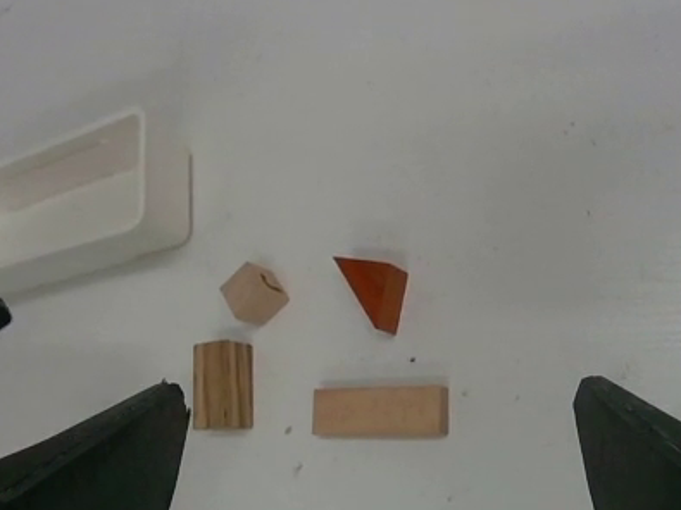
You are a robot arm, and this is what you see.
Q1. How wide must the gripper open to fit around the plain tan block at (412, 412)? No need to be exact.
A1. ~1 inch

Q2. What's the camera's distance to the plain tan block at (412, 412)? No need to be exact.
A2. ~16 inches

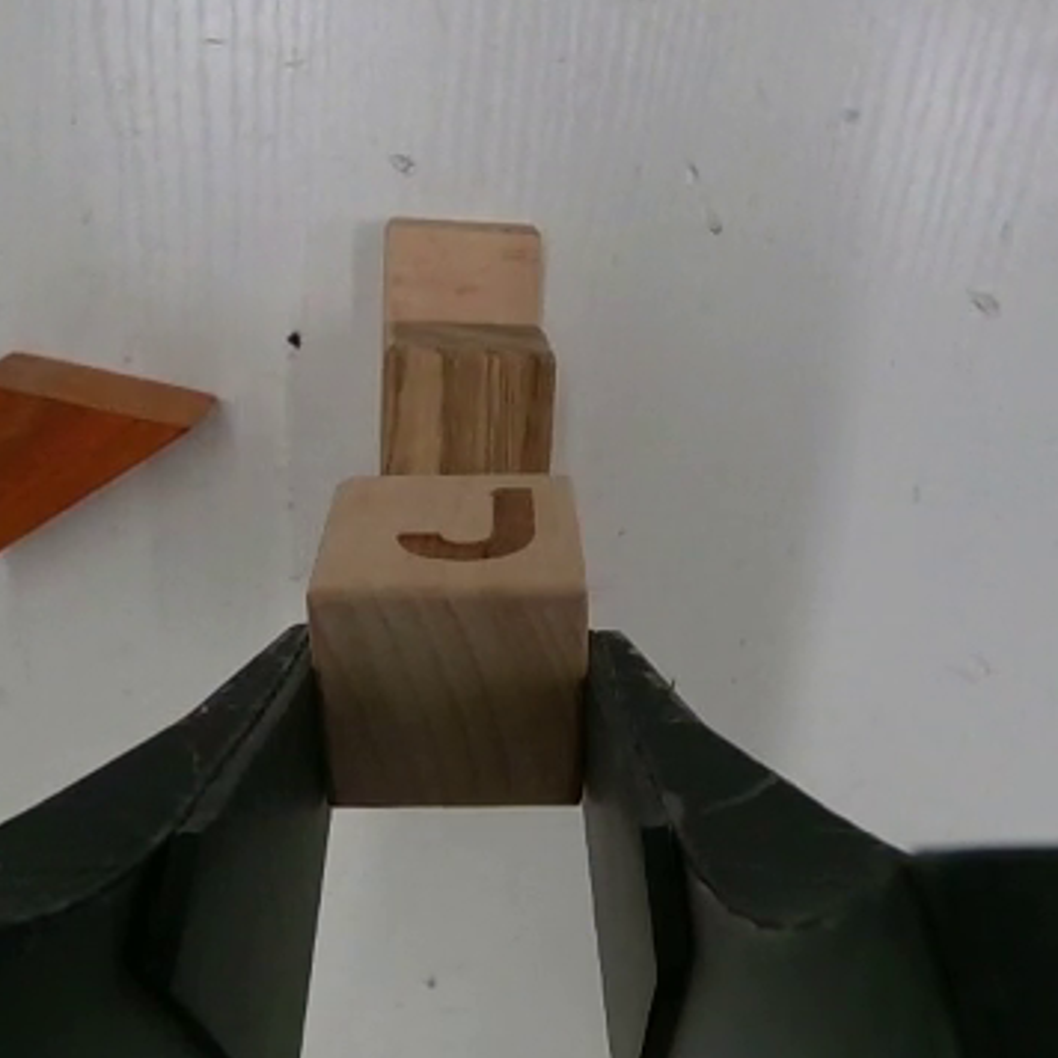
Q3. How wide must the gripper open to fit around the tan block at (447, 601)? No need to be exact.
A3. ~1 inch

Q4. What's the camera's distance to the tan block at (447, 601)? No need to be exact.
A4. ~5 inches

